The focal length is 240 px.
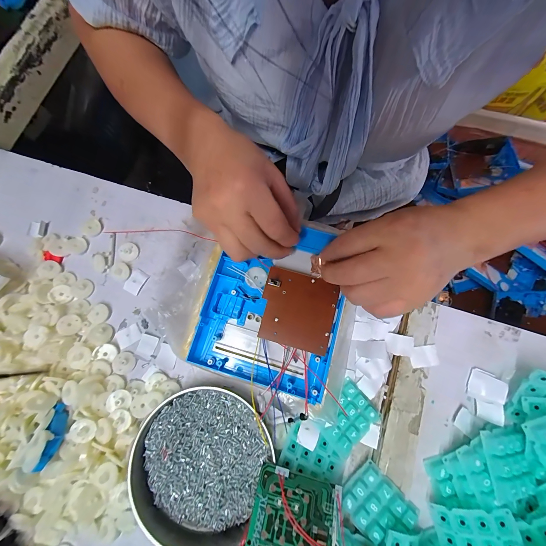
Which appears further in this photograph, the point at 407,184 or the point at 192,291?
the point at 407,184

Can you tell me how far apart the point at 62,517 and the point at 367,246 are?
38.0 cm

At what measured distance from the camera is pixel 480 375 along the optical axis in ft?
0.794

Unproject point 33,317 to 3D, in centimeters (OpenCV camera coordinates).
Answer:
(-27.1, 5.0, 27.5)

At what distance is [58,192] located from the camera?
33.2 cm

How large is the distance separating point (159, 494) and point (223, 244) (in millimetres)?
253

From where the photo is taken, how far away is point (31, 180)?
343 mm

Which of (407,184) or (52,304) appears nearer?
(52,304)

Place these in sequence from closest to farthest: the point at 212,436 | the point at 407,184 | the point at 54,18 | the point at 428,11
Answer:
the point at 428,11, the point at 212,436, the point at 407,184, the point at 54,18

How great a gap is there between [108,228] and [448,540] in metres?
0.471

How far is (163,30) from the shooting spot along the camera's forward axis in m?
0.258

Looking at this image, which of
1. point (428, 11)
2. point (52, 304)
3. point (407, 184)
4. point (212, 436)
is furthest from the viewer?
point (407, 184)

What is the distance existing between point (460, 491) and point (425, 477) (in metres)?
0.026

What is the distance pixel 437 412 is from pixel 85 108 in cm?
106.3

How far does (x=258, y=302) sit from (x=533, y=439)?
26.4cm

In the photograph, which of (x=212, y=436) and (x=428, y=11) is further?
(x=212, y=436)

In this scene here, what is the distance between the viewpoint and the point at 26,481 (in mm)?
229

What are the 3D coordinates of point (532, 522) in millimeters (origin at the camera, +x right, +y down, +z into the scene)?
(209, 201, 196)

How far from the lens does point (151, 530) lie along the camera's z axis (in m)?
0.221

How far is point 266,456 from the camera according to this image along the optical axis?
0.239m

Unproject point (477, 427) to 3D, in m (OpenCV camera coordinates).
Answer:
(0.198, 0.150, 0.237)

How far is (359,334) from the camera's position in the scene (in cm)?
26.9

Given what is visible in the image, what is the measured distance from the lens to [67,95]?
691 millimetres
